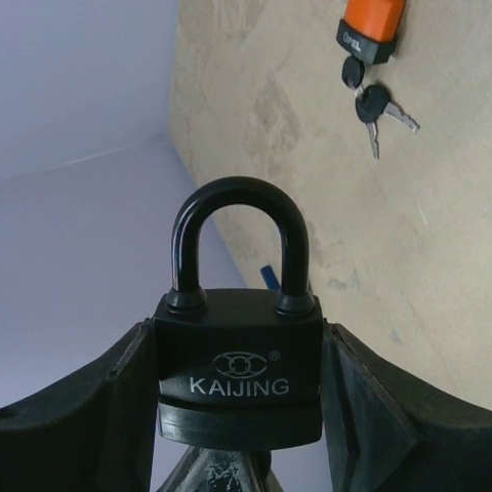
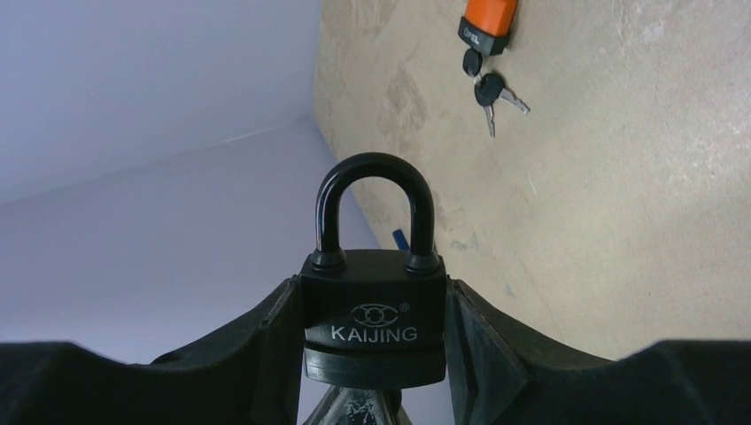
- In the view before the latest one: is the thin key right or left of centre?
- right
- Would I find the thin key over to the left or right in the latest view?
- right
